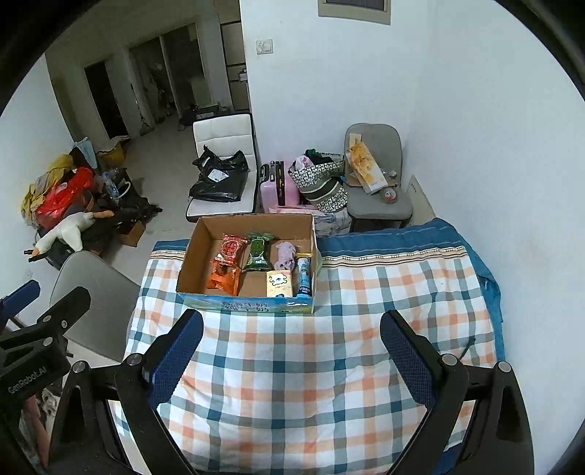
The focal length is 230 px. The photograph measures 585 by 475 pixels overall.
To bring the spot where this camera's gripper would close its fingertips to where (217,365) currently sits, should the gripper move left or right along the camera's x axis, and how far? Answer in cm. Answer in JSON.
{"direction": "left", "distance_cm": 17.2}

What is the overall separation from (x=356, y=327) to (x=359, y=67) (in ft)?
4.063

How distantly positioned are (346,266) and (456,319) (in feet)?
1.208

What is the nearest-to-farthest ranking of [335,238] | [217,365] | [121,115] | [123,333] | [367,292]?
[217,365] < [367,292] < [335,238] < [123,333] < [121,115]

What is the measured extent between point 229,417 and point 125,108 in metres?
4.954

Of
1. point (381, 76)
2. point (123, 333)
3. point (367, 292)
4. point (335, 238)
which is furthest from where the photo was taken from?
point (381, 76)

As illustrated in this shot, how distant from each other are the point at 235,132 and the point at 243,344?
46.86 inches

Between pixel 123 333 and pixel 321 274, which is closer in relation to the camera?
pixel 321 274

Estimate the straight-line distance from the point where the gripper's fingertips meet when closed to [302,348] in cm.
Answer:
41.0

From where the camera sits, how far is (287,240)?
68.0 cm

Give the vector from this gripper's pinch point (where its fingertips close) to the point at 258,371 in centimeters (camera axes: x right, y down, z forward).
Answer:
(-7.4, 24.4, 32.5)

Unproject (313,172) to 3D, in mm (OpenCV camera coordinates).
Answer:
(123, -399, 1142)

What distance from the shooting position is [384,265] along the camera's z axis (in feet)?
1.989

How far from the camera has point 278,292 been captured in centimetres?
52.4

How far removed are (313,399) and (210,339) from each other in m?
0.289

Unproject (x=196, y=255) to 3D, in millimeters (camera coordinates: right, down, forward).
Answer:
(-262, 20, 588)

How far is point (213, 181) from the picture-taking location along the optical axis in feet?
4.140

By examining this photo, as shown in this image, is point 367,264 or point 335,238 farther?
point 335,238

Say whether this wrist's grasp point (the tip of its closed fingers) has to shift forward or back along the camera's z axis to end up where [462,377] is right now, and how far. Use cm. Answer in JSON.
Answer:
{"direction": "back", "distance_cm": 7.5}

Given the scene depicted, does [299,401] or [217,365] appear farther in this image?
[217,365]

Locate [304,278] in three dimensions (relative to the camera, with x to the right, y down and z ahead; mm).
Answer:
(36, 77, 568)

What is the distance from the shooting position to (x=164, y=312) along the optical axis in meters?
0.539

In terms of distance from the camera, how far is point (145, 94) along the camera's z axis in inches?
118.70

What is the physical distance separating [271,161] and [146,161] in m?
2.329

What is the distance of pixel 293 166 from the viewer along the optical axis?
124.1cm

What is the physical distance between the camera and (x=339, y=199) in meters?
1.231

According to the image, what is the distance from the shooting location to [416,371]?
0.234 ft
